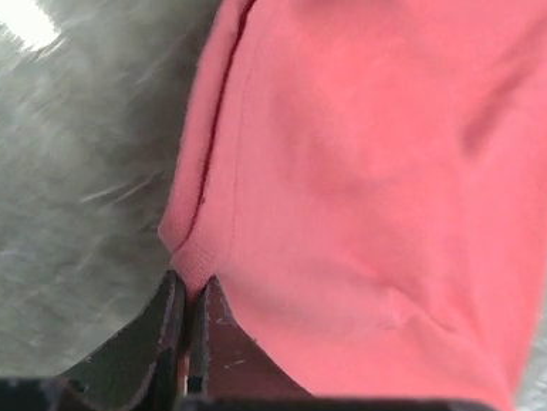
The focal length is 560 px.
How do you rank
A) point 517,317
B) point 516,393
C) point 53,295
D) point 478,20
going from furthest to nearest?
point 516,393
point 517,317
point 478,20
point 53,295

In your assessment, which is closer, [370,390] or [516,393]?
[370,390]

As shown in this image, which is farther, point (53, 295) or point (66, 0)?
point (53, 295)

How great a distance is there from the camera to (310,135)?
0.270 metres

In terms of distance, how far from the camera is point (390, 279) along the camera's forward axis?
32.4cm

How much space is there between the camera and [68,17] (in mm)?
230

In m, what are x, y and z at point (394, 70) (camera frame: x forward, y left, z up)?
(0.300, -0.062, 0.070)

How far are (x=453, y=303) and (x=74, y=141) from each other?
0.814ft

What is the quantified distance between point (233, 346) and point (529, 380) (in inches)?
17.47

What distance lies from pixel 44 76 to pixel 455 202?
9.44 inches

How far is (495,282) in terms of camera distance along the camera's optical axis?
15.13 inches

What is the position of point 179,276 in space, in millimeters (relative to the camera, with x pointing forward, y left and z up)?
(140, 24, -18)

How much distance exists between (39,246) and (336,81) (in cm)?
16.1

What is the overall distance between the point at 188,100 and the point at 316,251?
0.099 meters

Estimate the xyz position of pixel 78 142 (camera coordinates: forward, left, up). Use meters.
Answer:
(0.244, 0.088, 0.028)

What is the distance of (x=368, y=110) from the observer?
0.957 feet

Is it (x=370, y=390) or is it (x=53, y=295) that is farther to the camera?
(x=370, y=390)

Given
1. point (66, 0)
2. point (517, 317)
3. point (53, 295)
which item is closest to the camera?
point (66, 0)

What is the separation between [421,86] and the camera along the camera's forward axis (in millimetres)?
313

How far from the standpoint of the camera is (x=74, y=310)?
0.858 ft

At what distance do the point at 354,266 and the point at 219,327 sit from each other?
21.0 cm

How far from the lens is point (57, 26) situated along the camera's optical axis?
0.229 m

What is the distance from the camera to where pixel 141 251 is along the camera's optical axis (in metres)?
0.271
